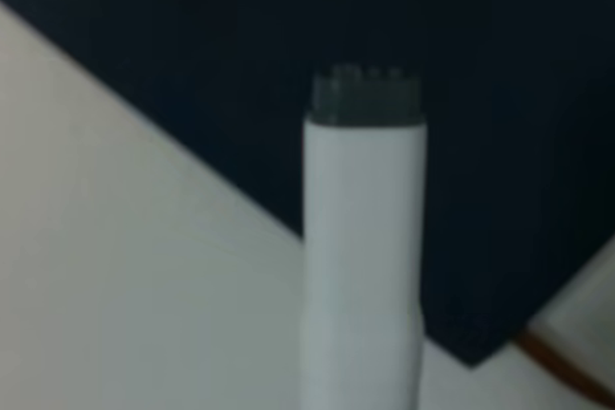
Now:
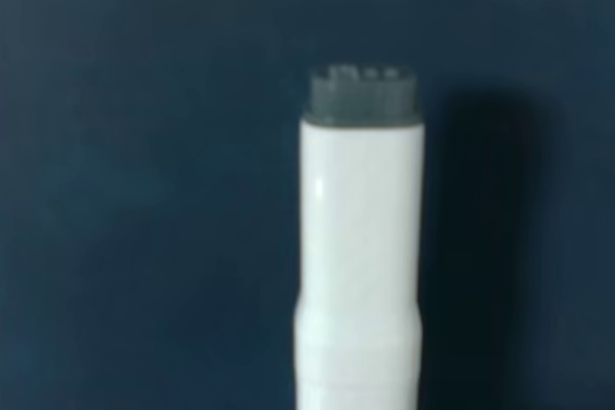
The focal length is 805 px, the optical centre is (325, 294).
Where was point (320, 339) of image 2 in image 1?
moved
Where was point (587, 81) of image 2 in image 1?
out of view
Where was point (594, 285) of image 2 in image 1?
out of view
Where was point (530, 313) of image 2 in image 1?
out of view
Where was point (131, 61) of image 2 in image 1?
out of view
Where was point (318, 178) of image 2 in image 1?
moved
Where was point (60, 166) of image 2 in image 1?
out of view
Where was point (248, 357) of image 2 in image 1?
out of view
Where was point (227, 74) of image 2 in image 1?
out of view
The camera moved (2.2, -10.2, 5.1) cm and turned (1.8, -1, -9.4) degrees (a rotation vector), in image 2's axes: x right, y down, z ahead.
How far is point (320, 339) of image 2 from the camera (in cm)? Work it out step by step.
Same point in image 1: it moved, so can't triangulate
Depth by eye ≈ 9.8 cm
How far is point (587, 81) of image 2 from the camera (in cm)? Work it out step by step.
Same point in image 1: out of view, so can't triangulate
Depth by eye ≈ 11.8 cm
